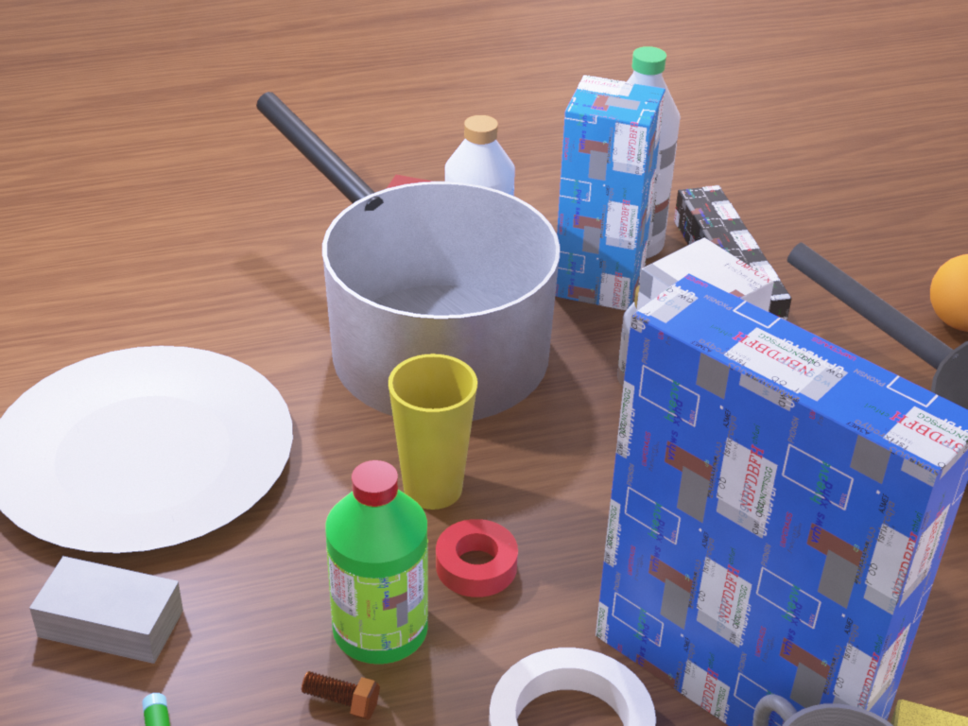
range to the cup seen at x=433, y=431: 1.0 m
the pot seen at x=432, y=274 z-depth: 1.3 m
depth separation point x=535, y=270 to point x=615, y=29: 0.5 m
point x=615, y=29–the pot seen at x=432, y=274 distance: 0.6 m
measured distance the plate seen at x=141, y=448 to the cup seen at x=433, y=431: 0.3 m
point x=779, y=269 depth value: 1.4 m
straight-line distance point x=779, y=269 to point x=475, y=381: 0.4 m
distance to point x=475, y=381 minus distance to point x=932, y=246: -0.3 m
